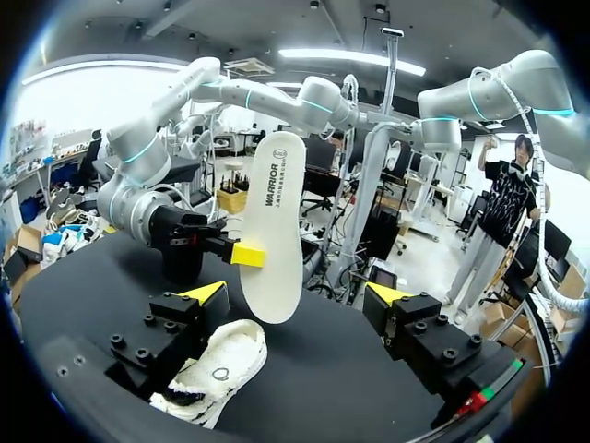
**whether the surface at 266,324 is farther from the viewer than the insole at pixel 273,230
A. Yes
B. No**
A.

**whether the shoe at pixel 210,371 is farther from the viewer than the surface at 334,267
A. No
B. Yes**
A.

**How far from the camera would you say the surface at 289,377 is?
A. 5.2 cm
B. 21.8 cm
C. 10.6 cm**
B.

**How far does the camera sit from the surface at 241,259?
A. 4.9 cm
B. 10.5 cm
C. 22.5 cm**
C.

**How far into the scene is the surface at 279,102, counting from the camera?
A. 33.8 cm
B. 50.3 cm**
B.

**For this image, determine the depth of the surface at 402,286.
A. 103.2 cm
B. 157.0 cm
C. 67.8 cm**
B.

